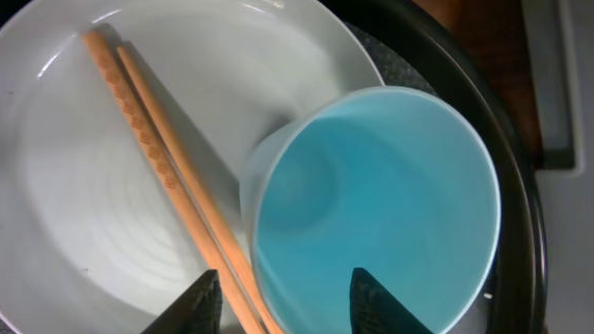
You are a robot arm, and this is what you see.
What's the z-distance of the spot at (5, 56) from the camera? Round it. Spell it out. twelve centimetres
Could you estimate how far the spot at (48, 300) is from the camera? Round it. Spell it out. fourteen centimetres
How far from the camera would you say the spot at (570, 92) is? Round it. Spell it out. eighteen centimetres
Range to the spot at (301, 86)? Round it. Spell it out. seventeen centimetres
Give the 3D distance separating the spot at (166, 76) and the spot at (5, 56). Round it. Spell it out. six centimetres
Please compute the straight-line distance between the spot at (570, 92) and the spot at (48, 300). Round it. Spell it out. twenty-seven centimetres
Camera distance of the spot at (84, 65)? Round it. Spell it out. fourteen centimetres
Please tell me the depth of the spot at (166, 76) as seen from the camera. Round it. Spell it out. fifteen centimetres
